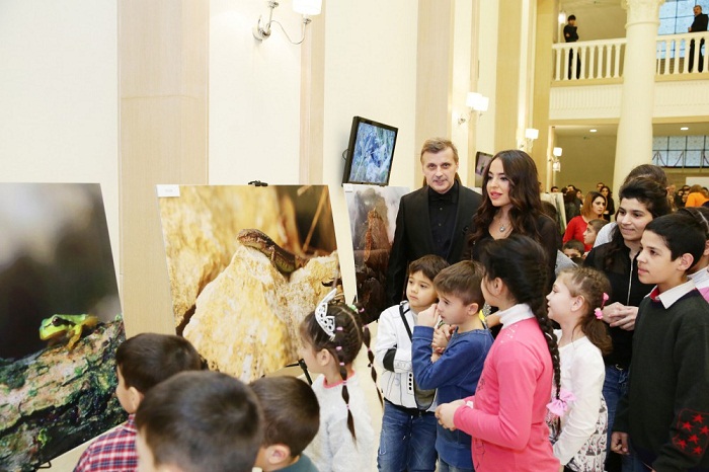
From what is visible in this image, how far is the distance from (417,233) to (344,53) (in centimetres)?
332

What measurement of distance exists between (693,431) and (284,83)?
430 cm

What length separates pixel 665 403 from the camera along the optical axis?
2592 millimetres

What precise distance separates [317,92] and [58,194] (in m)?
3.56

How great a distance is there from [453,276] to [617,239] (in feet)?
4.28

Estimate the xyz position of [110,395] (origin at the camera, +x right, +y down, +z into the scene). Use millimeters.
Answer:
(-1213, 795, 2875)

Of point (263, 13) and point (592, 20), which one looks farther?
point (592, 20)

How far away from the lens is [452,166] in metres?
4.03

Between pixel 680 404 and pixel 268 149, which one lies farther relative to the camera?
pixel 268 149

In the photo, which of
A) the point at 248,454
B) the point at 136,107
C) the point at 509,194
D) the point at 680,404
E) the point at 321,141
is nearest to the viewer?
the point at 248,454

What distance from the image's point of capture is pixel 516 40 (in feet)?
48.6

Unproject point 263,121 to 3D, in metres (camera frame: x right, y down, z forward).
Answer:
(-0.80, -1.02, 5.12)

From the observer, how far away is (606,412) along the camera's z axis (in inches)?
121

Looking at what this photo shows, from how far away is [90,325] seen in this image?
2861mm

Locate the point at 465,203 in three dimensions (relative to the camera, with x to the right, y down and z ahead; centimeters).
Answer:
(80, -24, 416)

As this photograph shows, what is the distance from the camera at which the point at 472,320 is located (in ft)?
8.79

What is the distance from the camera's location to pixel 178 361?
2143 millimetres

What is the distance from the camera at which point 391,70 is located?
26.9 feet

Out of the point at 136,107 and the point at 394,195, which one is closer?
the point at 136,107

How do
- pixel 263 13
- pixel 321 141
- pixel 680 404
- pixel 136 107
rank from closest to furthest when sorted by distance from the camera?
pixel 680 404 < pixel 136 107 < pixel 263 13 < pixel 321 141

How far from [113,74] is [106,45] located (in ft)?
0.63

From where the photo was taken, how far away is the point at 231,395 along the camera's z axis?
137 cm

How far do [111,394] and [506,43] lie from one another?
14417mm
